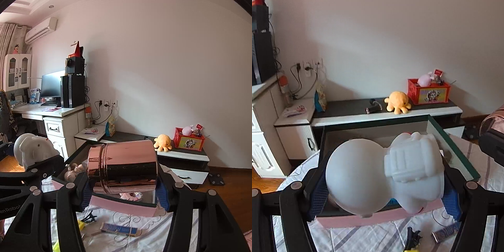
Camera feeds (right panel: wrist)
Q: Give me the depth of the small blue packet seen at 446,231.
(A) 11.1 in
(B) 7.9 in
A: (B)
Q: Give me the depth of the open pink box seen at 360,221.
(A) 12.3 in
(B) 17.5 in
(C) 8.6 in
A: (C)
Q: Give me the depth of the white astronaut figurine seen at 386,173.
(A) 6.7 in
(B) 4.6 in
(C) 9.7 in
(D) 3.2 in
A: (D)
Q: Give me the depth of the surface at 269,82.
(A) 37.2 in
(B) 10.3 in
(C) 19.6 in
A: (A)
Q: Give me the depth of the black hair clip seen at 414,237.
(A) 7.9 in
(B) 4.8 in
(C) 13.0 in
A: (A)
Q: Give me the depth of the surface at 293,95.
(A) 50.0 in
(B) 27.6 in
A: (A)
